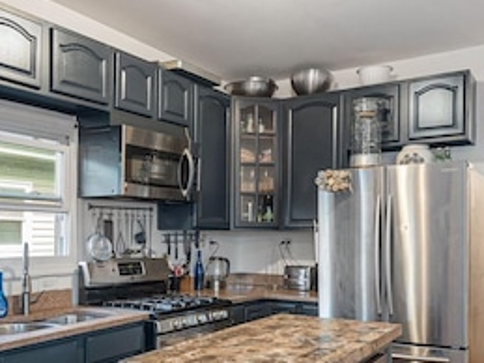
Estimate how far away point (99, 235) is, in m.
3.695
